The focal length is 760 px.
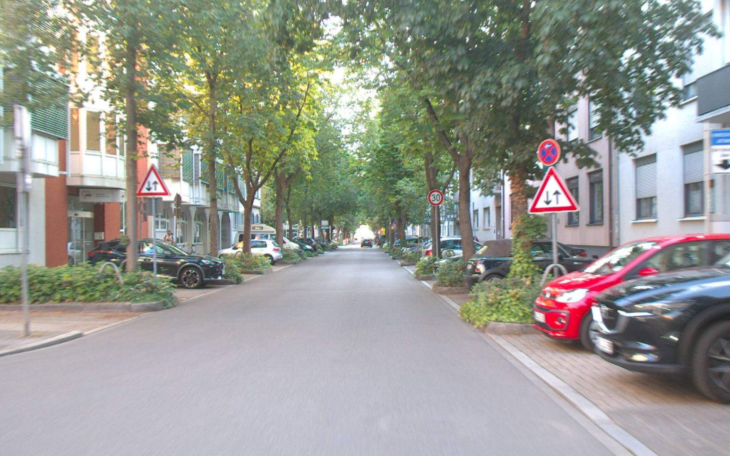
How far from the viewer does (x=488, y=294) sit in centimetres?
1318

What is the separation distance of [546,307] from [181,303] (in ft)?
35.5

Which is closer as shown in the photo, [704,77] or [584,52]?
[584,52]

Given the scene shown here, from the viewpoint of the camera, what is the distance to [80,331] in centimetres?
1241

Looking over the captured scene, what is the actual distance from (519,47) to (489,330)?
550 cm

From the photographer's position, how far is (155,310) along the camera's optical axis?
665 inches

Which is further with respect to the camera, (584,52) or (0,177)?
(0,177)

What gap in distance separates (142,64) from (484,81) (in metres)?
10.2

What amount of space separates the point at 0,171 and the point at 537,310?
59.5ft

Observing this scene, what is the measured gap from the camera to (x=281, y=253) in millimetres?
46484

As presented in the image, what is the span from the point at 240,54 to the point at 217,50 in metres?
2.39

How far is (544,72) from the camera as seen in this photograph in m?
11.9

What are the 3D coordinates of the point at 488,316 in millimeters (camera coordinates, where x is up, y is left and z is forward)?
(-1379, -2031, 12457)

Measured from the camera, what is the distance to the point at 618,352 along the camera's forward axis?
772cm

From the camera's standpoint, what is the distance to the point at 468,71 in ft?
46.7

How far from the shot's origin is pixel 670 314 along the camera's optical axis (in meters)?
6.92

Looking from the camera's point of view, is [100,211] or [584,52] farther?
[100,211]

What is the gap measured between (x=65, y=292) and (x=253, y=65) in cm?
638

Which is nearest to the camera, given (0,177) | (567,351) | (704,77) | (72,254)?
(567,351)

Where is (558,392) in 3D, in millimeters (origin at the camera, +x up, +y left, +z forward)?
(-1571, -1946, 7625)

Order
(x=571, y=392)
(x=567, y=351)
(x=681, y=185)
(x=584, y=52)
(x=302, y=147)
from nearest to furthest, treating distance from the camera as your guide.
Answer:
(x=571, y=392) → (x=567, y=351) → (x=584, y=52) → (x=681, y=185) → (x=302, y=147)

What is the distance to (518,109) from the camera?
13.2 m

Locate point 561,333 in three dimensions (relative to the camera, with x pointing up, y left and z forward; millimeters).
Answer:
(-1335, -2589, 10028)
